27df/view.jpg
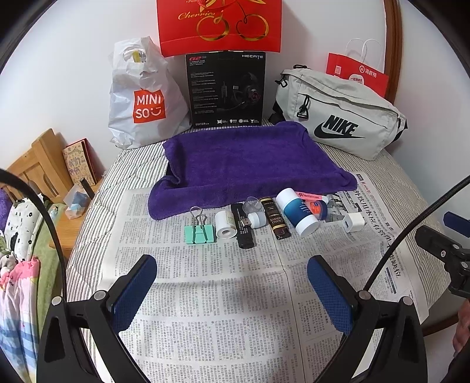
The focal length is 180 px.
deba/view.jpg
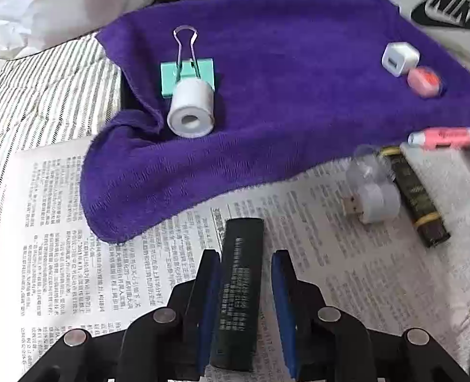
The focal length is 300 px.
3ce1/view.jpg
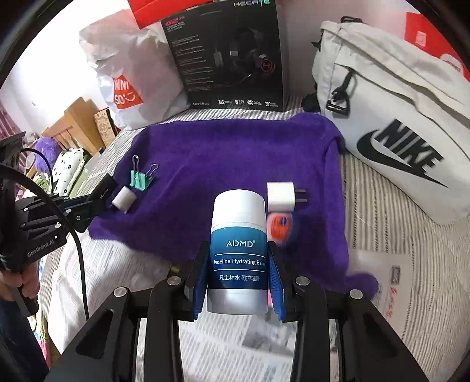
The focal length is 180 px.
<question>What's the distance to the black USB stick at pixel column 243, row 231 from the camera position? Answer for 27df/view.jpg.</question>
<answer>The black USB stick at pixel column 243, row 231 sits about 0.256 m away.</answer>
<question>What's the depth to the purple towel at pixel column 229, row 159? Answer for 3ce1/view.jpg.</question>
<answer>Somewhere near 0.263 m.</answer>
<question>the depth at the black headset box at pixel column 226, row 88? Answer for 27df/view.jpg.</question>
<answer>Close to 0.418 m.</answer>
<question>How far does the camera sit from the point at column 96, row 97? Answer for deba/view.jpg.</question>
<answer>It's 0.231 m away.</answer>
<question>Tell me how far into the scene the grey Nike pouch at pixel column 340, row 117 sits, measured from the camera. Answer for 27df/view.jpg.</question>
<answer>About 0.366 m.</answer>
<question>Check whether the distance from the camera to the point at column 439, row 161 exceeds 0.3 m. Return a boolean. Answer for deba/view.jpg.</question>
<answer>false</answer>
